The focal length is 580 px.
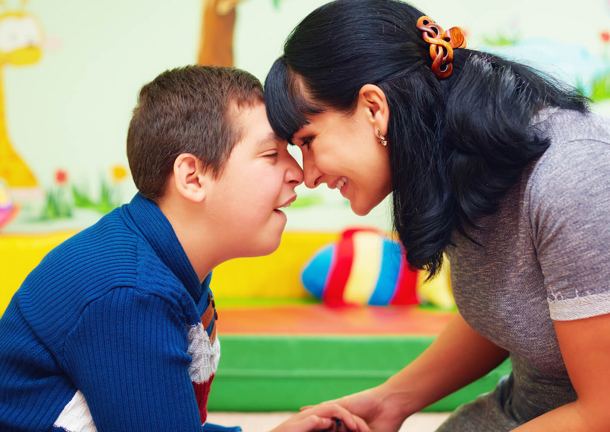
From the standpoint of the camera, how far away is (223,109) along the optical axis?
969mm

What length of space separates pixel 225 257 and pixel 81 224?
6.76 ft

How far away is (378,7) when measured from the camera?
882mm

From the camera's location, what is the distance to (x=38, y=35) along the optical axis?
9.08ft

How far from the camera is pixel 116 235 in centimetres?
83

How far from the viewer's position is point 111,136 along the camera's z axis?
282 cm

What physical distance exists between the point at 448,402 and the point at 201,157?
153cm

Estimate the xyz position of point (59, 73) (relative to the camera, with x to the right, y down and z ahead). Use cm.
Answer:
(-119, -69, 279)

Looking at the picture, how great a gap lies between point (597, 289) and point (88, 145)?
255 cm

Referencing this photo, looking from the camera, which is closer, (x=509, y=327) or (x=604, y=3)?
(x=509, y=327)

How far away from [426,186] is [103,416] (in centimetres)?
55

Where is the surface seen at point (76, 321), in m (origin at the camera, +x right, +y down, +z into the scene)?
(-0.30, 0.14, 0.74)

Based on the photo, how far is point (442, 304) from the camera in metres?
2.42

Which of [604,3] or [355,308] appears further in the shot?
[604,3]

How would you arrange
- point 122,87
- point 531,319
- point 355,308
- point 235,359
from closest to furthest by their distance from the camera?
point 531,319 → point 235,359 → point 355,308 → point 122,87

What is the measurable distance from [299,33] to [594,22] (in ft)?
8.95

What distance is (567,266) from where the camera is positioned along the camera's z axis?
744 millimetres

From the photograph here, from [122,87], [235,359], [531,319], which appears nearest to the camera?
[531,319]

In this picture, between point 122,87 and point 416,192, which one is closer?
point 416,192

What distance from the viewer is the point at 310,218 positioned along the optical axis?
2.94 metres

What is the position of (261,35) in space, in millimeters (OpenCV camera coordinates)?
(-217, -889, 2876)

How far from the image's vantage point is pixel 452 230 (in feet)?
2.97

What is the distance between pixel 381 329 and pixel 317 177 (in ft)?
4.09
